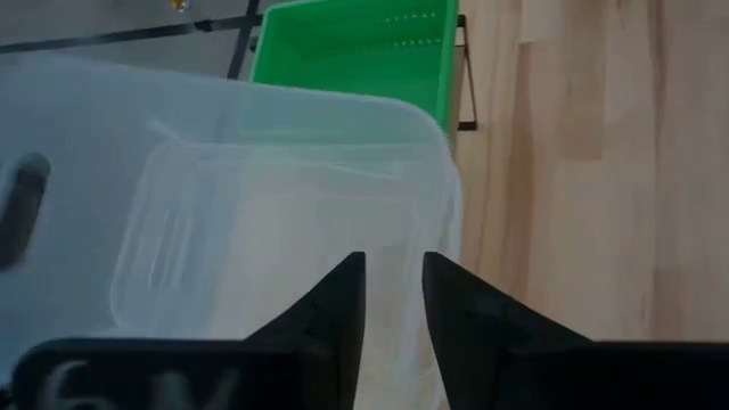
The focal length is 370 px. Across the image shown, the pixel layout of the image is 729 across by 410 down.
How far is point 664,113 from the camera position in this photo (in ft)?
1.250

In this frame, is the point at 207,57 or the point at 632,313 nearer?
the point at 632,313

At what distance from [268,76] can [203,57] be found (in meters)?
1.996

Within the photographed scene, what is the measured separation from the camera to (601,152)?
39.2cm

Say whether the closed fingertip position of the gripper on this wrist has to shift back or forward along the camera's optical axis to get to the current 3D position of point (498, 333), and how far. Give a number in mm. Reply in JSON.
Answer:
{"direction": "back", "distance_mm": 46}

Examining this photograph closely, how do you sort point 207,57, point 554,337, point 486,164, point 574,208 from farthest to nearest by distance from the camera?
point 207,57
point 486,164
point 574,208
point 554,337

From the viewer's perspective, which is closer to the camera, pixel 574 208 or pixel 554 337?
pixel 554 337

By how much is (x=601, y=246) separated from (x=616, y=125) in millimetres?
134

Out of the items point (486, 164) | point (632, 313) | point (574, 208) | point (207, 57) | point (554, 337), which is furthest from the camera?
point (207, 57)

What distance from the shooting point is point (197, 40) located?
2.034m

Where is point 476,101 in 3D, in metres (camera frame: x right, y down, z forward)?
(0.135, -0.131, 0.454)

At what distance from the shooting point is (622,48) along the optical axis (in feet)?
1.354

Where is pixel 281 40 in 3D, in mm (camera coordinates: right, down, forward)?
(-71, -140, 306)

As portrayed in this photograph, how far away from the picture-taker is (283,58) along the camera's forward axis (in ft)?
1.009

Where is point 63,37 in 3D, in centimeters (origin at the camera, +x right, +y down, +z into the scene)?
(-209.0, -117.8, 250.8)

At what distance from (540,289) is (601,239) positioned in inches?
3.13

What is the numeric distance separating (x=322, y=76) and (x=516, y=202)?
246 millimetres

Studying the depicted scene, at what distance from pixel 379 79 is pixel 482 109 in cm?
19.5

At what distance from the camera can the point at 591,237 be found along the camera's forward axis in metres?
0.374

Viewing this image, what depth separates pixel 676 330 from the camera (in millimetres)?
332

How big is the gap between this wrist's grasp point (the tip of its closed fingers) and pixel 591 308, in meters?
0.335

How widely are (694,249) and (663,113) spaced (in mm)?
144

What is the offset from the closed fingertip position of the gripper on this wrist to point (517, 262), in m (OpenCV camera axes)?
(0.150, 0.038, 0.282)

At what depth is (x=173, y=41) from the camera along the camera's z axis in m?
2.098

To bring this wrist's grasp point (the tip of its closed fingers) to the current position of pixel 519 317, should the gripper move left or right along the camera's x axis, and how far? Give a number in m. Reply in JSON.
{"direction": "right", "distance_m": 0.018}

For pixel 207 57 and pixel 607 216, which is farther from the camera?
pixel 207 57

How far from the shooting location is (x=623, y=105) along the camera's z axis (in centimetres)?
39.6
